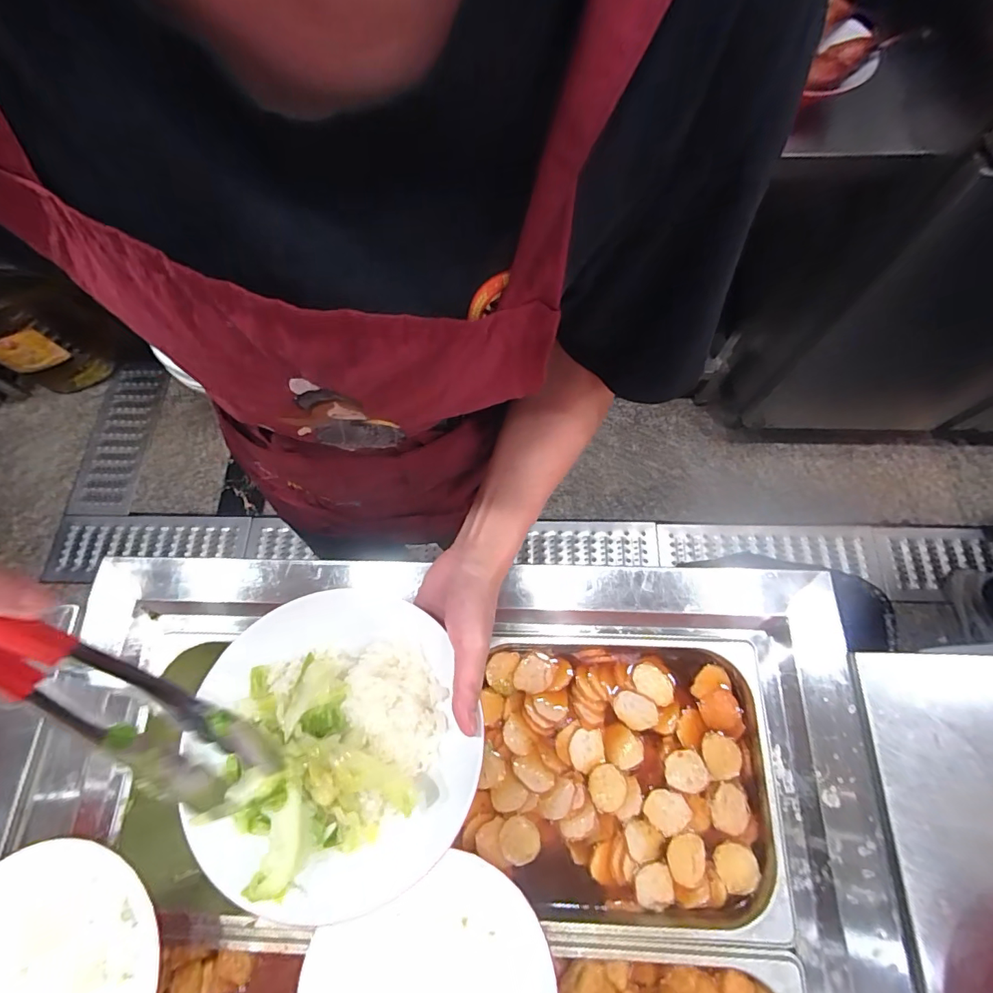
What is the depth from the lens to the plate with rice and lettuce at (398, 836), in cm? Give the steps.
Opposite edges: (330, 590), (330, 925)
Real size across the view ≈ 22.9 cm
Size in pixels = 925 - 590 = 335 px
Focal length ≈ 480 px
Distance from the camera = focal length · real size / size in pixels = 480 · 22.9 / 335 = 32.8 cm
